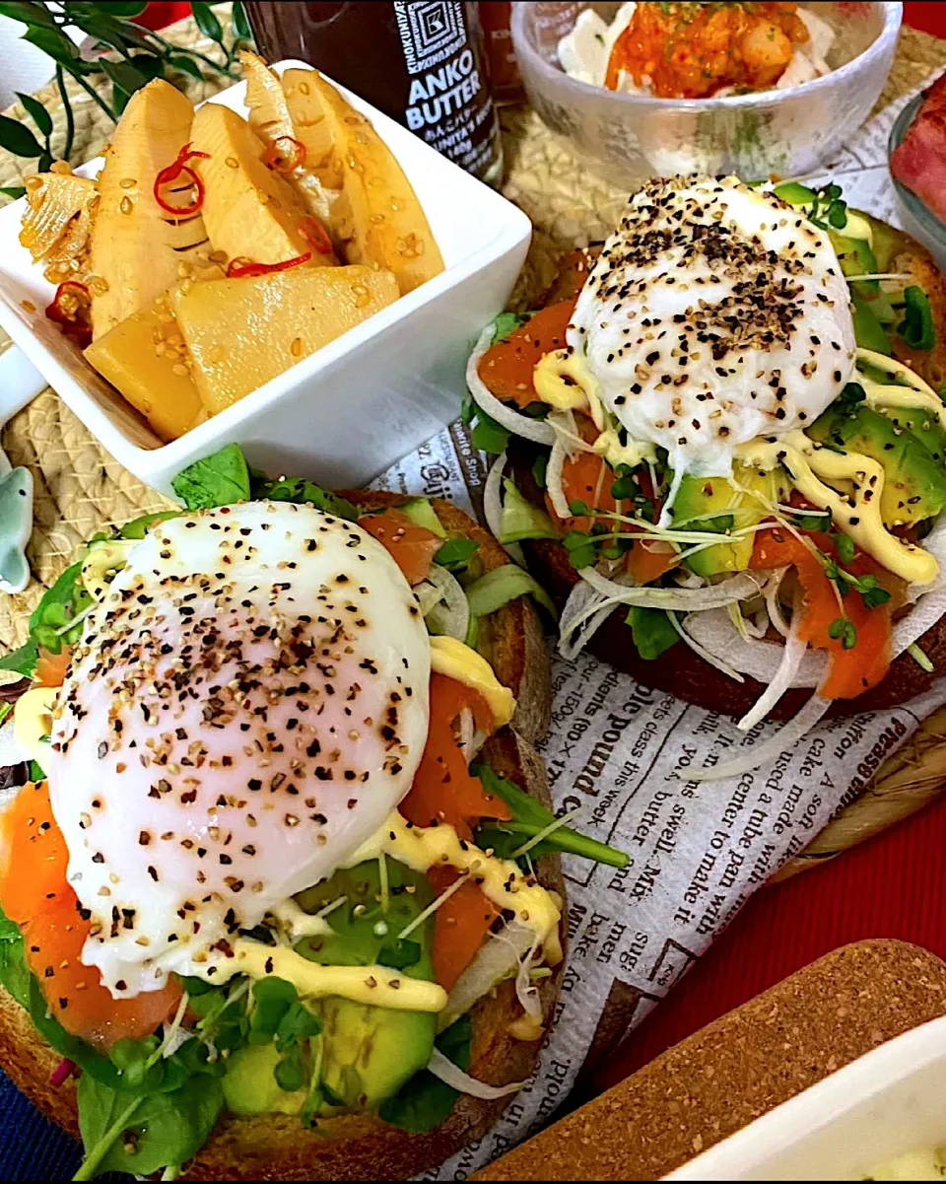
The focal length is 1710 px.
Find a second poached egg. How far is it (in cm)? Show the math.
Pixel: (231, 730)
Opposite edges: (106, 985), (334, 520)
Span in the image = √((334 - 106)² + (985 - 520)²) = 518 px
Physical span ≈ 8.4 cm
Distance = focal length · physical span / span in the image = 1710 · 8.4 / 518 = 27.7 cm
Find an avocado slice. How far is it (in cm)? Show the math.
Pixel: (365, 942)
Opposite edges: (370, 1108), (374, 860)
Span in the image = √((374 - 370)² + (1108 - 860)²) = 248 px
Physical span ≈ 4.0 cm
Distance = focal length · physical span / span in the image = 1710 · 4.0 / 248 = 27.6 cm
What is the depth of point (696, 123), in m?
0.401
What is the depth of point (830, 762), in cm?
33.7
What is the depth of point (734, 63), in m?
0.407
